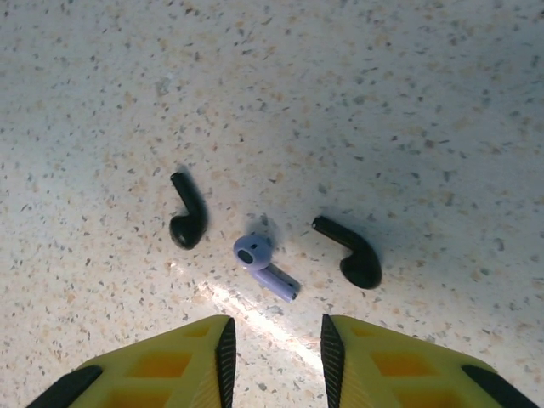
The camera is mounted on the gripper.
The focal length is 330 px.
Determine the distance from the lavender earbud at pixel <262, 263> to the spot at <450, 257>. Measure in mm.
about 68 millimeters
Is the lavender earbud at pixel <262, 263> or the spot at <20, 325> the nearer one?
the lavender earbud at pixel <262, 263>
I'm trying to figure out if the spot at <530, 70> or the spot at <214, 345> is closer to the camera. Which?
the spot at <214, 345>
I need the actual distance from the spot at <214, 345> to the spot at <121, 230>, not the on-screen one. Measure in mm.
about 107 millimeters
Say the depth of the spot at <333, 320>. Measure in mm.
about 82 millimeters
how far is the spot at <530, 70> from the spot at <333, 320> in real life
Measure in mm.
about 101 millimeters
